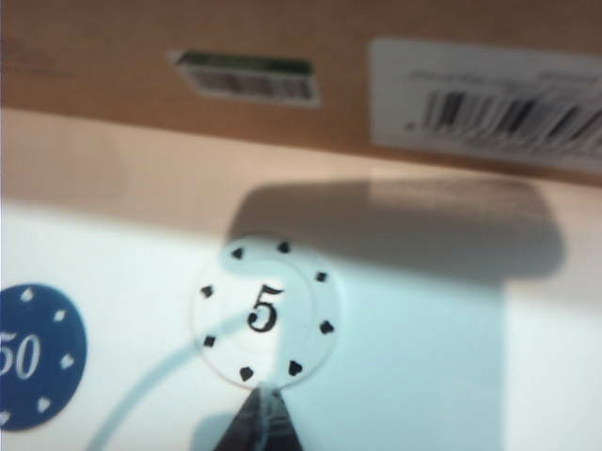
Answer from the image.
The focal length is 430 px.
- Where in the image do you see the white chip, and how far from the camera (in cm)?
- (265,313), 11.0 centimeters
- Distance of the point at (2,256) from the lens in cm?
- 12.5 centimeters
